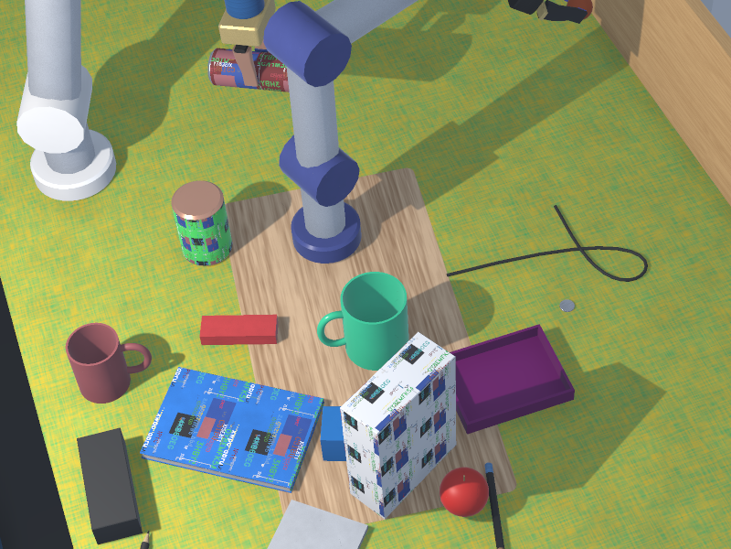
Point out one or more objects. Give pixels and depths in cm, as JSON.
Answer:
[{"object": "block", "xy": [109, 486], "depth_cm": 183.7}, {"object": "mug", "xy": [370, 306], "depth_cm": 200.1}]

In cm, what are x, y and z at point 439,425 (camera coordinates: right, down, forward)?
(9.3, 18.9, 181.4)

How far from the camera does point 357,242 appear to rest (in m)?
2.102

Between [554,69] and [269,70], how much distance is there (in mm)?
525

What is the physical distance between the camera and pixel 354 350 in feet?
6.428

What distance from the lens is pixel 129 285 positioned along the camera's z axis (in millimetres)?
2092

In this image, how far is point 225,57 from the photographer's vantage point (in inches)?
80.99

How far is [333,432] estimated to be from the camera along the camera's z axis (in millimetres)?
1855

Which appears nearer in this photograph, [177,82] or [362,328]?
[362,328]

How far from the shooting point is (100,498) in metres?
1.827

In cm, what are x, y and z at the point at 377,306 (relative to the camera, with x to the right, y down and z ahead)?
(1.7, 4.5, 200.4)

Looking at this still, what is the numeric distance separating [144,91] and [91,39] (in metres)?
0.163

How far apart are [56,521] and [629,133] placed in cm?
120.3

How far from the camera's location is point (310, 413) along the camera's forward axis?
75.67 inches

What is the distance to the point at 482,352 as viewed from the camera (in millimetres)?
1980

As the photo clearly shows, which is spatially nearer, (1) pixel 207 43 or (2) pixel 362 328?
(2) pixel 362 328

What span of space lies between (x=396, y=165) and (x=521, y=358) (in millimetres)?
405

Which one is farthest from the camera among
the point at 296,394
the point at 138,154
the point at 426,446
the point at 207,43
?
the point at 207,43
